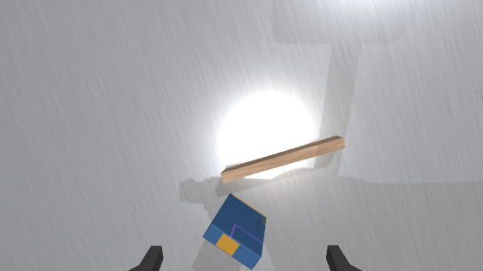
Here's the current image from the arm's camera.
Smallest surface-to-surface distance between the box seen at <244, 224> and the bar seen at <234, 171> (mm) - 16 mm
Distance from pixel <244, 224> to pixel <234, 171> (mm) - 47 mm
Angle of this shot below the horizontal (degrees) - 81 deg
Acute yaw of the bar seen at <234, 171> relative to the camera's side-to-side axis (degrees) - 18 deg
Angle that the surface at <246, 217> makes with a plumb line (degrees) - 0 deg
